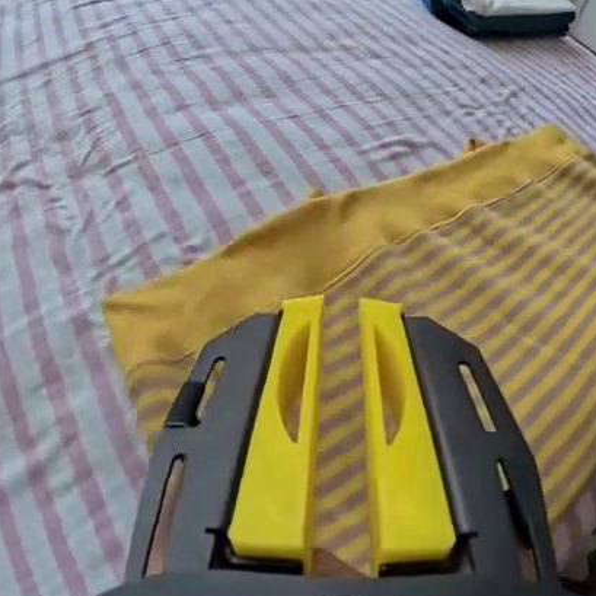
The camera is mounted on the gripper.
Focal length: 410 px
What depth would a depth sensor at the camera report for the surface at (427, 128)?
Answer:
581 mm.
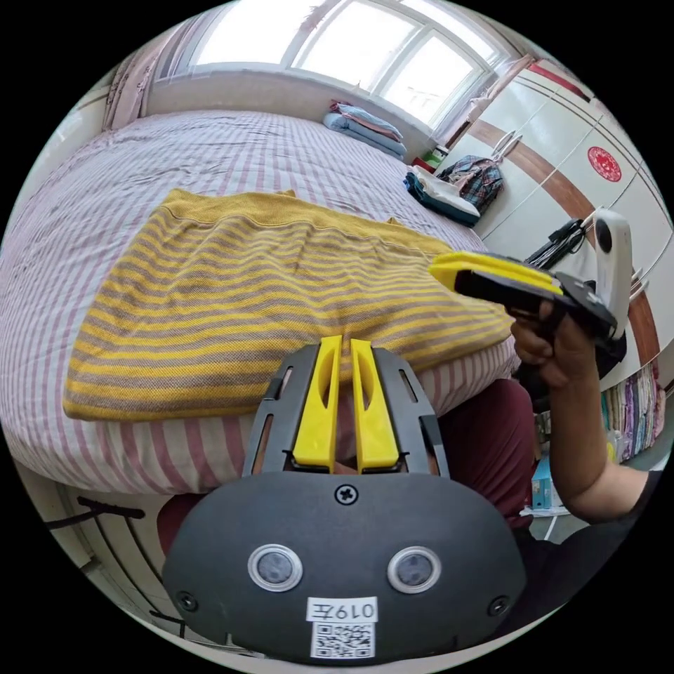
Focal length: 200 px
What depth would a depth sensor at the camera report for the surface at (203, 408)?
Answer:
157 mm.
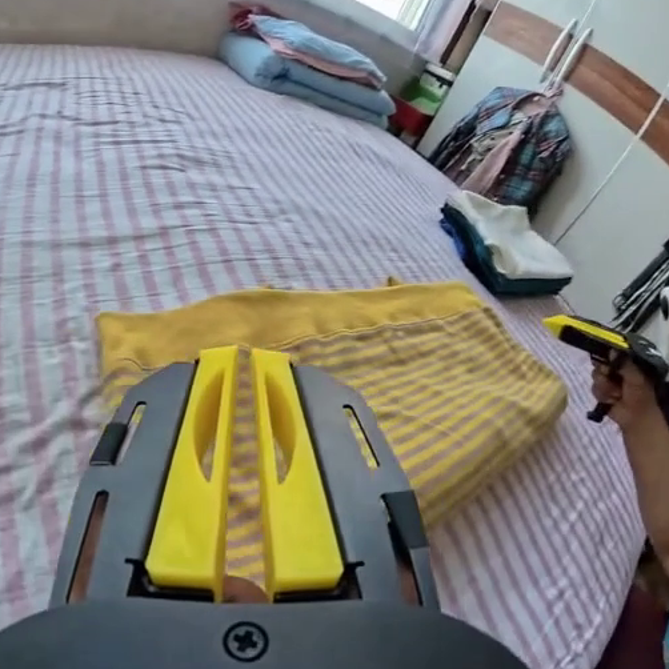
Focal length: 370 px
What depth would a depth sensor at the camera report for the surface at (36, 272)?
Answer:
379 mm.
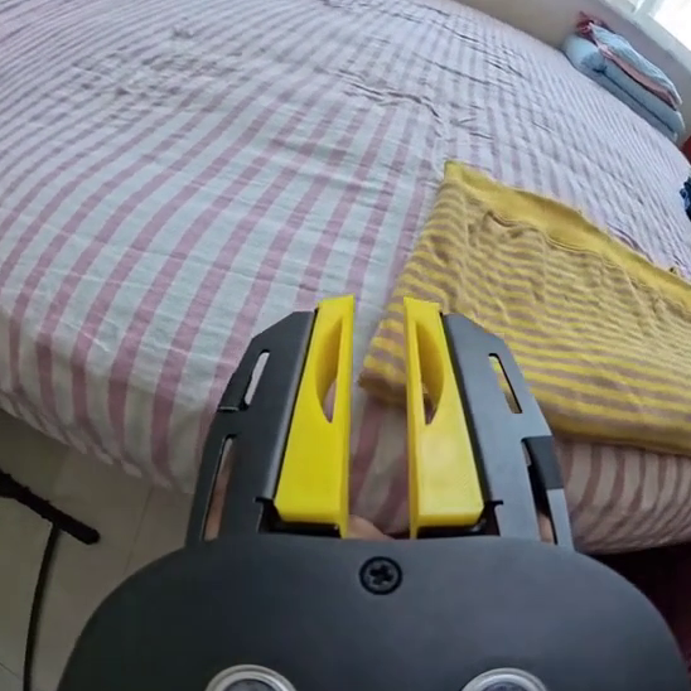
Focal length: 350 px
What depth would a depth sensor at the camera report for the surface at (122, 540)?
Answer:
733 mm.
